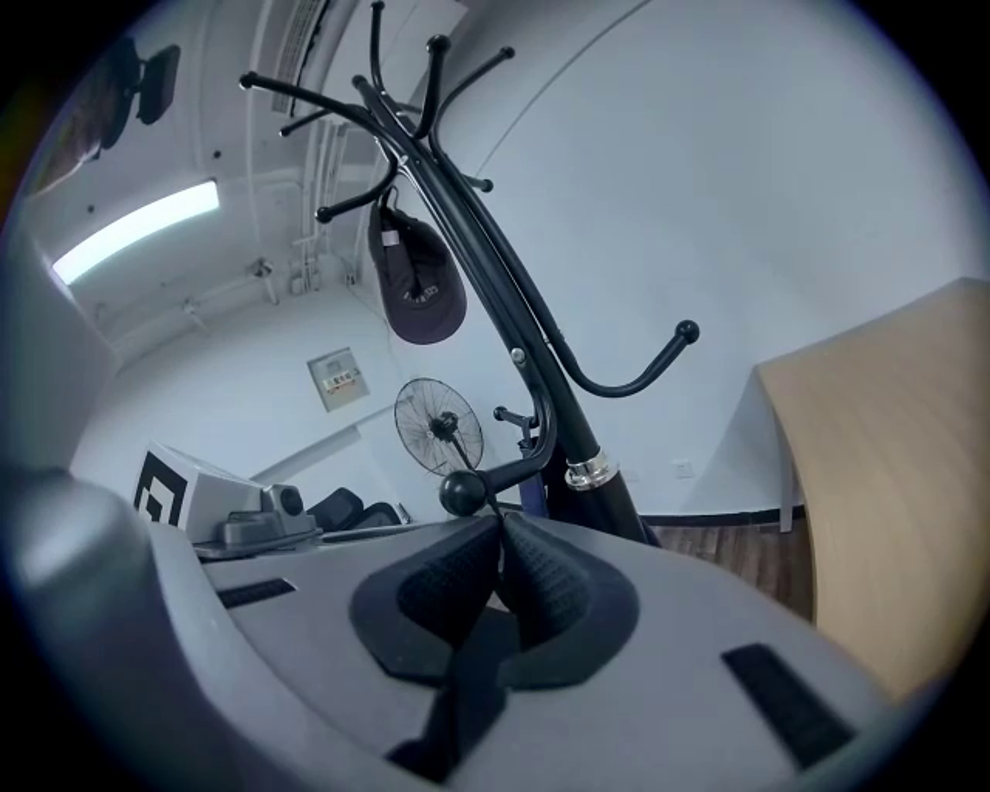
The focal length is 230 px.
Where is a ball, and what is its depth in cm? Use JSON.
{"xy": [460, 492], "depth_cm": 11.5}
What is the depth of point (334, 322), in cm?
222.0
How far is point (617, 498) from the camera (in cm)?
20.4
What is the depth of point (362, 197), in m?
0.201
